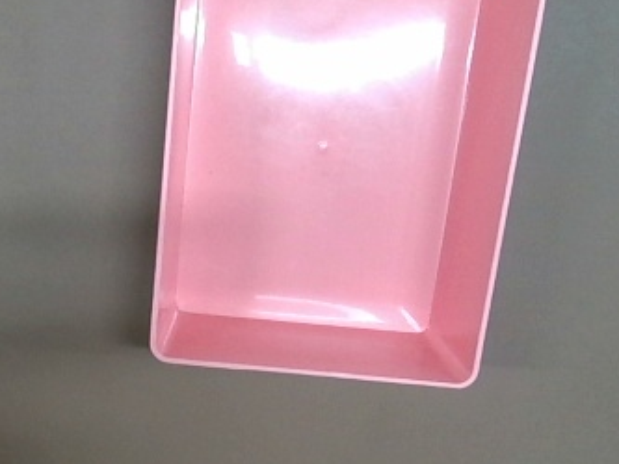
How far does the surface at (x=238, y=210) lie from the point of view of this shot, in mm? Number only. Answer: 599
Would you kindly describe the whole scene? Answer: A pink rectangular container with rounded corners sits on a plain grey surface, seen from above. It looks empty, and a bright light reflects off its base. Its far end is cut off by the top of the photo.
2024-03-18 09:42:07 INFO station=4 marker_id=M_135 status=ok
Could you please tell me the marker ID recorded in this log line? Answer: The marker ID is M_135.
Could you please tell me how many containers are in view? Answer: There is one container in view.
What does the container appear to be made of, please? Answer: It appears to be made of smooth, shiny plastic.
